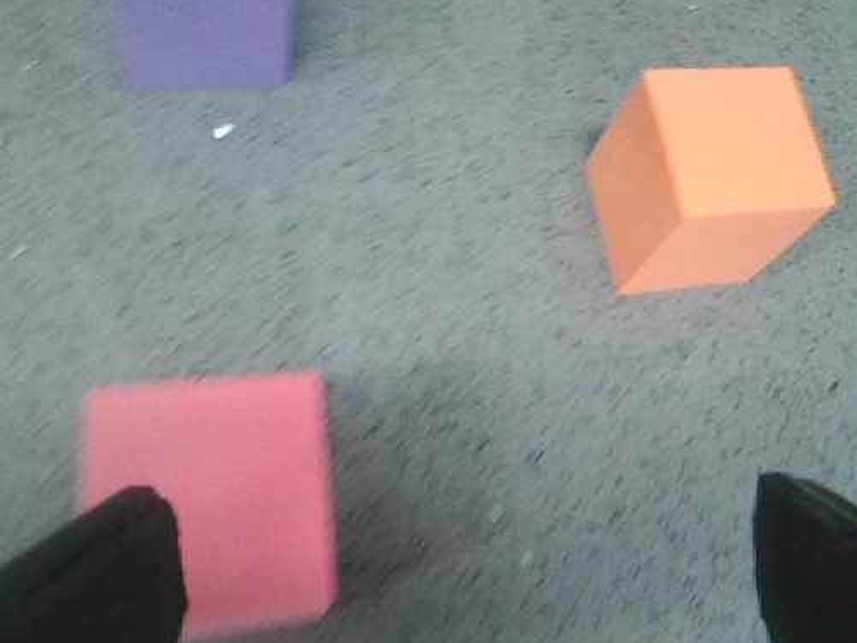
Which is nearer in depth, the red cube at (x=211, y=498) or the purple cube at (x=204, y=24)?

red cube

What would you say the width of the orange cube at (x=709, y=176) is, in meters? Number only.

0.084

